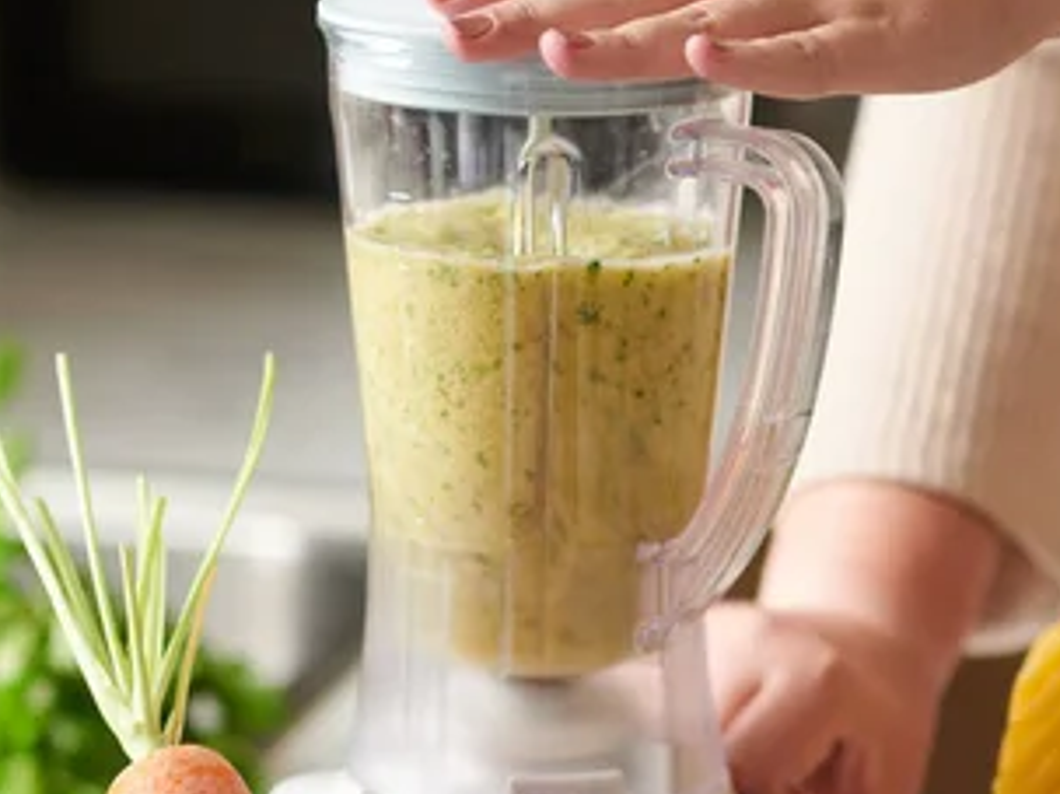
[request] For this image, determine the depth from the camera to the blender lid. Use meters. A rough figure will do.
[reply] 1.3 m
